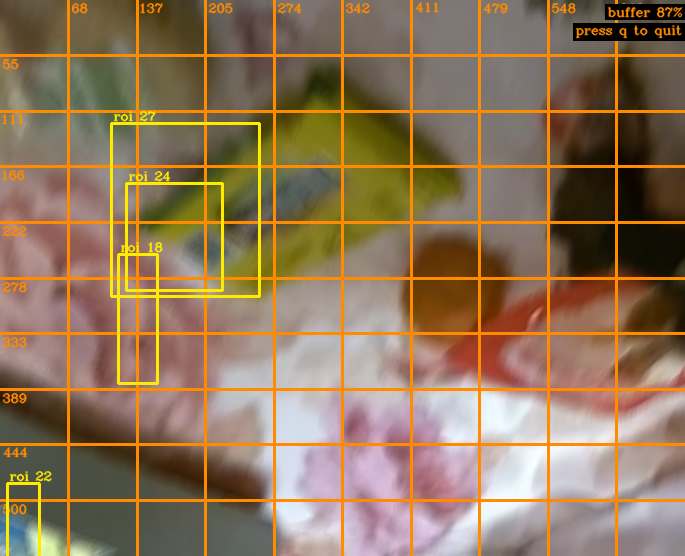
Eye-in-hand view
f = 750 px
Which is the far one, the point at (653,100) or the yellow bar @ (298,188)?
The farther one is the yellow bar @ (298,188).
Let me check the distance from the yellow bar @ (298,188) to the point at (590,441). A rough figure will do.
About 225 millimetres, straight-line.
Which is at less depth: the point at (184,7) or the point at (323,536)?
The point at (184,7) is the nearer one.
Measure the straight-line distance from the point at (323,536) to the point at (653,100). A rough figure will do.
253 millimetres or so.
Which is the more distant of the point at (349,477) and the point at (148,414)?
I think the point at (349,477).
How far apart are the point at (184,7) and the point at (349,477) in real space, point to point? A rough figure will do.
Somewhere around 231 millimetres.
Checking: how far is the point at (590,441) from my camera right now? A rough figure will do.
The depth is 362 millimetres.
